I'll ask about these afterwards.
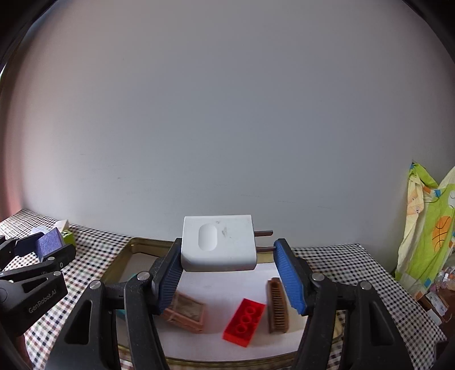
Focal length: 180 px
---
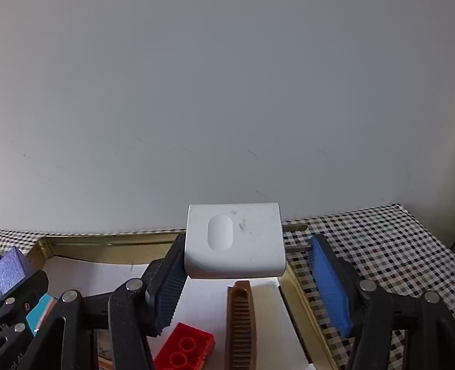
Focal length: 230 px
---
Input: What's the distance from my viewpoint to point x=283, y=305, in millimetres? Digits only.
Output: 197
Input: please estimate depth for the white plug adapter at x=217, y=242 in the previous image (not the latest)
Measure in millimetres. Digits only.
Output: 104
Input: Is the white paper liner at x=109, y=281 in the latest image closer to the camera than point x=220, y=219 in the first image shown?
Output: No.
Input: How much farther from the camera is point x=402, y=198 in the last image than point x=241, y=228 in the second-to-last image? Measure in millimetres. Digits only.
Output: 251
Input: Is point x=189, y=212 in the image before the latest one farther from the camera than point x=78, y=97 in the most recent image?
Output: Yes.
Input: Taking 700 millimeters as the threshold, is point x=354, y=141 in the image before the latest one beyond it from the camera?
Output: No.
